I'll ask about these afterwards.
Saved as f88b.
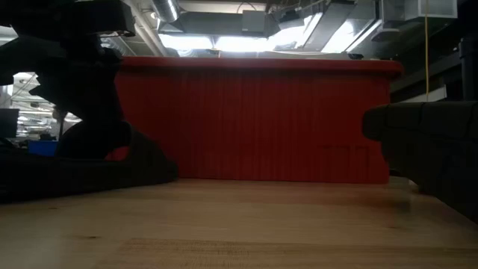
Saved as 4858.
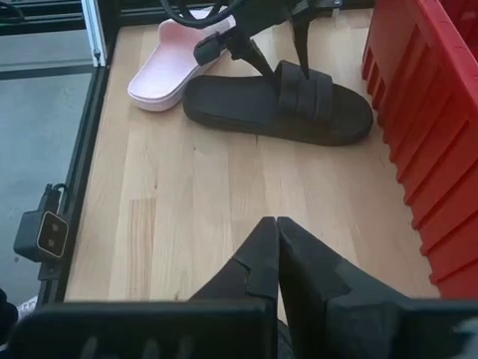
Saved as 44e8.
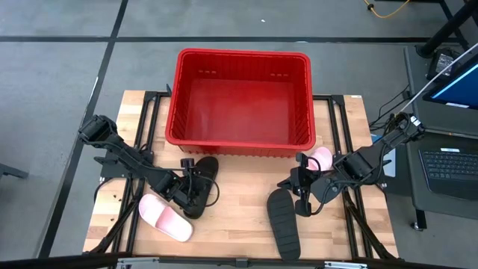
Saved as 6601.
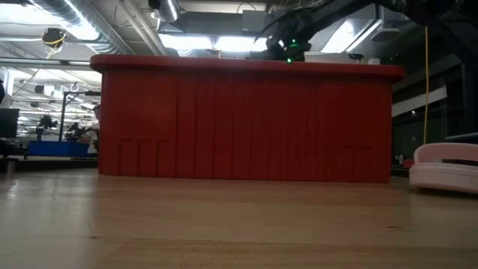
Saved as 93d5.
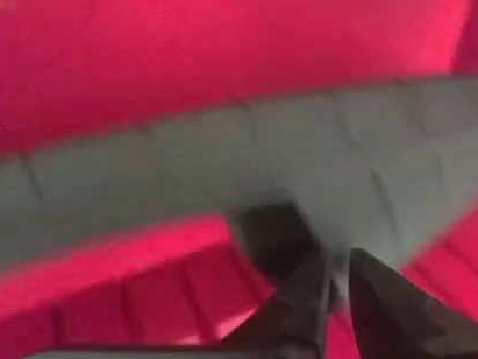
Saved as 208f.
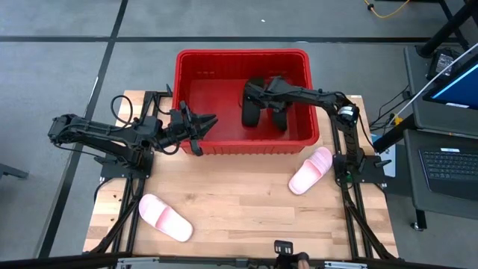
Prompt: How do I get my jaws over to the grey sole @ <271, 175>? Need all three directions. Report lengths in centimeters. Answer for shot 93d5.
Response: 1.8cm to the left; 2.3cm up; 2.2cm forward

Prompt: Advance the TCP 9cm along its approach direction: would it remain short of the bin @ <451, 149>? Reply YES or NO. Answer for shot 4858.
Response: YES

